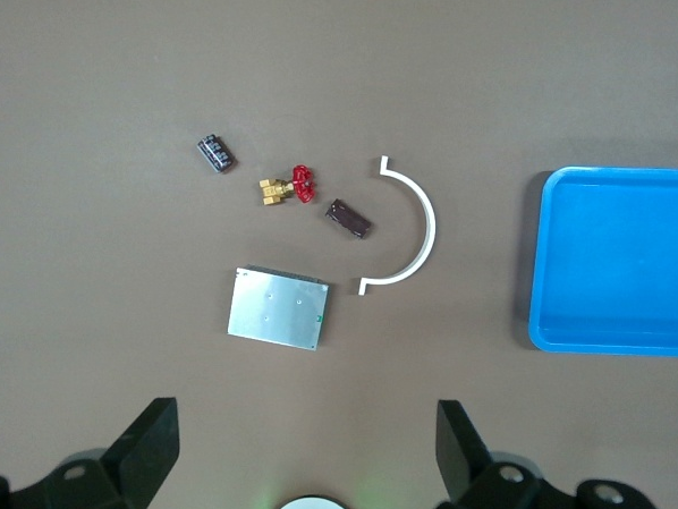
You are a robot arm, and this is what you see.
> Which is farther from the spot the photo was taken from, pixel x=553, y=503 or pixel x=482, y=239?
Pixel x=482, y=239
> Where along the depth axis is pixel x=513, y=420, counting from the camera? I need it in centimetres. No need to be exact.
68 cm
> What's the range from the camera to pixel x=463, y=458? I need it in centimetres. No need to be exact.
12 cm
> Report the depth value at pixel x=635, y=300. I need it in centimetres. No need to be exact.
64 cm
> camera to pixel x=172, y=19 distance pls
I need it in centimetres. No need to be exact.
60 cm
